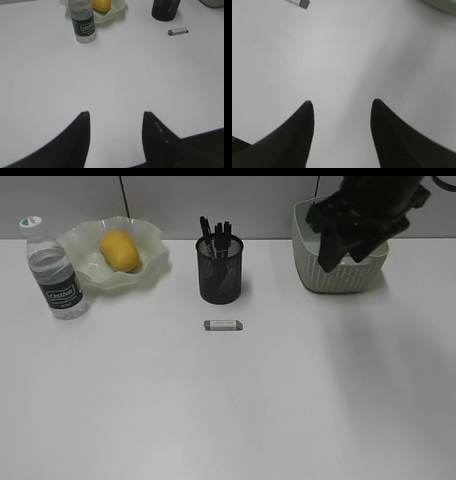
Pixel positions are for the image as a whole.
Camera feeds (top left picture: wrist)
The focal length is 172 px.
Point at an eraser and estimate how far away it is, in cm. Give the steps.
Pixel: (177, 31)
Opposite edges: (167, 33), (187, 29)
Size in pixels = √((187 - 167)² + (33 - 29)²) = 20 px
True size ≈ 6.0 cm
Distance = focal length × true size / size in pixels = 172 × 6.0 / 20 = 51.6 cm
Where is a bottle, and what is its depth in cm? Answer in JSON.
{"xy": [83, 25], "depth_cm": 44.3}
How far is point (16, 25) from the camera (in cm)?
53.7
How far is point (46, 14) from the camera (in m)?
0.570
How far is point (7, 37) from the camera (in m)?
0.505
